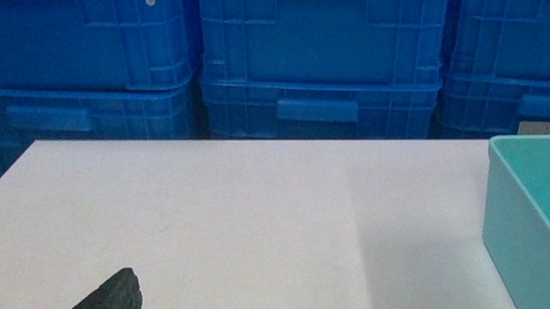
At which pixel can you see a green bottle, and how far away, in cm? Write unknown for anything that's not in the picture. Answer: unknown
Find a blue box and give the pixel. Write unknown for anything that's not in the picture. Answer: x=525, y=223
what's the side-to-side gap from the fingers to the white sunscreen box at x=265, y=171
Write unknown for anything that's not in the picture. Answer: unknown
